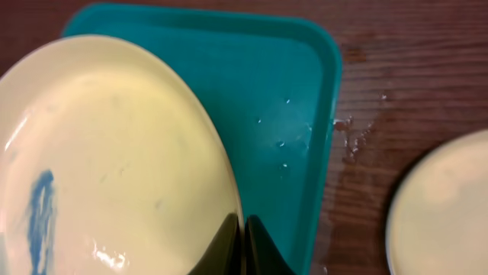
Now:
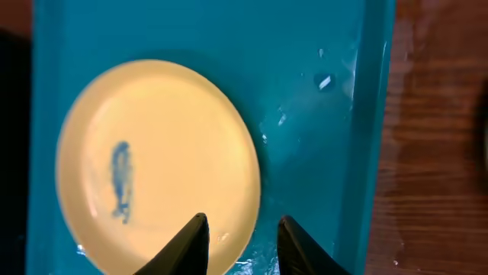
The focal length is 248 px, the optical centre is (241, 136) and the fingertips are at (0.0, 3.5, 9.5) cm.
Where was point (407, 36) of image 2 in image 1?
[343, 144]
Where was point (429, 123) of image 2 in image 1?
[353, 210]
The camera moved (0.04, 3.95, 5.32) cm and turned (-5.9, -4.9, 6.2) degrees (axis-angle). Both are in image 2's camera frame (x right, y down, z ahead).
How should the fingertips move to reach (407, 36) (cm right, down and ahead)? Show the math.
In image 1: (343, 144)
Lens distortion: small
With the camera's turn undone = (343, 144) rotated by (5.9, 4.9, -6.2) degrees = (368, 106)
Disparity in y = 106 - 36 = 70 px
Pixels from centre = 106 - 136 = -30 px
Depth = (focal length * move down - pixels from centre * move ahead) / disparity = (248 * 3.95 - (-30) * 5.32) / 70 = (979.6 - (-159.6)) / 70 = 1139.2 / 70 = 16.3 cm
Right of the camera: about 11.0 cm
Down from the camera: about -6.7 cm
From the fingertips = (right, down, depth) - fingertips = (11.0, -6.7, 16.3) - (0.0, 3.5, 9.5) = (11.0, -10.2, 6.8) cm
Is that point where the fingertips would close? no
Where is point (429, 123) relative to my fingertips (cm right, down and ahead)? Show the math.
In image 1: (353, 210)
Lens distortion: small
With the camera's turn undone = (353, 210) rotated by (5.9, 4.9, -6.2) degrees = (383, 172)
Disparity in y = 172 - 123 = 49 px
Pixels from centre = 172 - 136 = 36 px
Depth = (focal length * move down - pixels from centre * move ahead) / disparity = (248 * 3.95 - 36 * 5.32) / 49 = (979.6 - 191.52) / 49 = 788.08 / 49 = 16.1 cm
Right of the camera = (x - centre x) * depth / focal length = (429 - 241) * 16.1 / 248 = 12.2 cm
Down from the camera = (y - centre y) * depth / focal length = (123 - 136) * 16.1 / 248 = -0.8 cm
From the fingertips = (right, down, depth) - fingertips = (12.2, -0.8, 16.1) - (0.0, 3.5, 9.5) = (12.2, -4.3, 6.6) cm
Is that point where the fingertips would close? no
